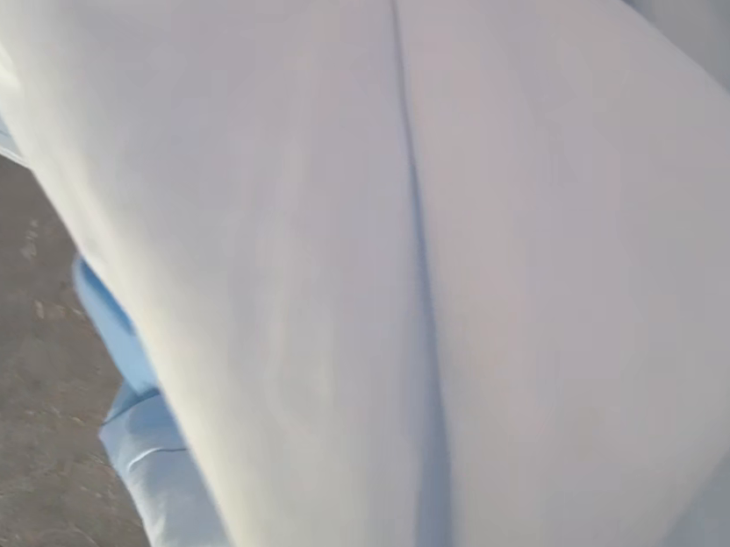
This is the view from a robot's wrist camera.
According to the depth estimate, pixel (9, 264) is 56.5 cm from the camera.
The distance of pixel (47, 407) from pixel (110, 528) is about 11.7 cm.
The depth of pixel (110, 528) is 49.8 cm.
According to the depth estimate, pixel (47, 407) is 54.2 cm from the camera.
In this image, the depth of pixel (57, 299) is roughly 52.1 cm.
